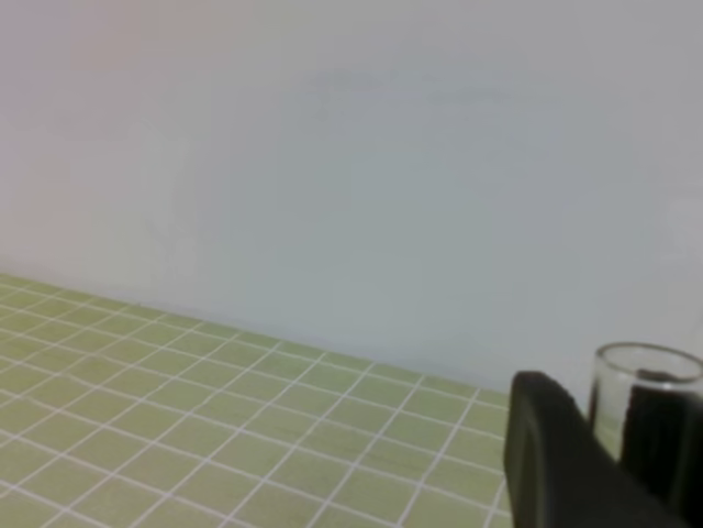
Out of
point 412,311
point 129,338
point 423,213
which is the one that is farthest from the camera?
point 129,338

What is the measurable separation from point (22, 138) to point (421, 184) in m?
0.44

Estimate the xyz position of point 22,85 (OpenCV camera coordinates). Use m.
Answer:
(-0.319, -0.198, 0.677)

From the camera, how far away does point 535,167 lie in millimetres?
488

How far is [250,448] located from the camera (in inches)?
18.82

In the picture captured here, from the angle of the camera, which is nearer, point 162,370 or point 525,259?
point 525,259

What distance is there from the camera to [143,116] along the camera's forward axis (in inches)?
24.57

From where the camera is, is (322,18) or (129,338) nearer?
(322,18)

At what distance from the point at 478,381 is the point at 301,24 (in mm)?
323

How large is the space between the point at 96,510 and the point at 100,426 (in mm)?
96

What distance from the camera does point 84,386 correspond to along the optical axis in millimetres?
556

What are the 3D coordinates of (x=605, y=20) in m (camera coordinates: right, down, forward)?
(0.172, -0.170, 0.437)

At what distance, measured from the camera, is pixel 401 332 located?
58.6 centimetres

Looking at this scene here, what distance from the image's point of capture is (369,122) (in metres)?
0.53

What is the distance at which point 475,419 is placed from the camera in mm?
517

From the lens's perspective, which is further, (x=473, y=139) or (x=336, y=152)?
(x=336, y=152)

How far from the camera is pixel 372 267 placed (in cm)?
57.5

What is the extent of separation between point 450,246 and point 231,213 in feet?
0.69

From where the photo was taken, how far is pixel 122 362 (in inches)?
23.36

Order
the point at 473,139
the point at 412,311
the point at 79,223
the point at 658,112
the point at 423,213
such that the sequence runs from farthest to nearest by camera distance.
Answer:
the point at 79,223, the point at 412,311, the point at 423,213, the point at 473,139, the point at 658,112

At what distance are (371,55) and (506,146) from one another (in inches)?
4.87

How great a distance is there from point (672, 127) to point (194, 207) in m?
0.41

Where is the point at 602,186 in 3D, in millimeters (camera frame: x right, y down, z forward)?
(185, -67, 473)
